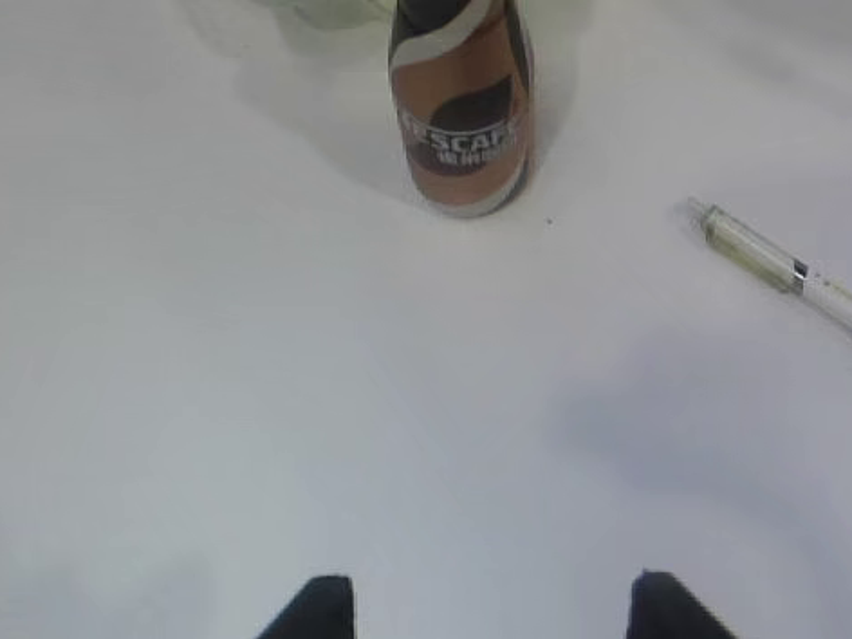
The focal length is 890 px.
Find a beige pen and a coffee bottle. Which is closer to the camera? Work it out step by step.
Beige pen: at (726, 233), depth ≈ 38.8 cm
Coffee bottle: at (461, 55), depth ≈ 31.2 cm
Comparison: 31.2 < 38.8
Closer: coffee bottle
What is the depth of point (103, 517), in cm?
37.3
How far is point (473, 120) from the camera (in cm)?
33.8
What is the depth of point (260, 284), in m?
0.40
